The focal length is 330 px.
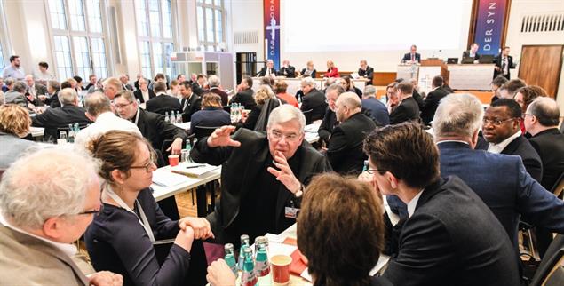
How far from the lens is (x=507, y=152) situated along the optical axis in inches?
97.1

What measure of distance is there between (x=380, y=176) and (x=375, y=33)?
12491mm

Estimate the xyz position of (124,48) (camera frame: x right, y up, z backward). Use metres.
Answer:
(-5.81, 3.49, -12.26)

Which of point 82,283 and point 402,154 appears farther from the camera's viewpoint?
point 402,154

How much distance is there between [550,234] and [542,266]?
136 cm

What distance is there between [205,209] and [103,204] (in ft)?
6.88

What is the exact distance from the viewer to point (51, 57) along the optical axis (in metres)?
10.3

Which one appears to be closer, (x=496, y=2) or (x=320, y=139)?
(x=320, y=139)

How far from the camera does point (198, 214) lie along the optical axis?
353 cm

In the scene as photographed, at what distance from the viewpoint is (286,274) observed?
4.79 feet

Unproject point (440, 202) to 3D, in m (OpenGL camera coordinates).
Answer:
(0.62, -0.23, -1.30)

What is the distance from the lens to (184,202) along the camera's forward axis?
14.8ft

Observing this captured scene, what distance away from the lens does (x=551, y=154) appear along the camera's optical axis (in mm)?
2682

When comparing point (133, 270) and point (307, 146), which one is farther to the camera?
point (307, 146)

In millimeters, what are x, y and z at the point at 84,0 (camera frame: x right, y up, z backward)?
(-6717, 4856, -11305)

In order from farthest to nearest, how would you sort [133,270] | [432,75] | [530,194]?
[432,75] → [530,194] → [133,270]

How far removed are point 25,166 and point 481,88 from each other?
10.7 meters

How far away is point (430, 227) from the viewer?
1.24m

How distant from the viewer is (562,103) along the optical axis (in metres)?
11.1

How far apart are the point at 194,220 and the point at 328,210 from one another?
0.93m

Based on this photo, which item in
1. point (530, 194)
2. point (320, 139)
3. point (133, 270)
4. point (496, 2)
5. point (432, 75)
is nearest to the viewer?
point (133, 270)

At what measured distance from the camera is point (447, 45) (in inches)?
462

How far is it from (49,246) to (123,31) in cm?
1294
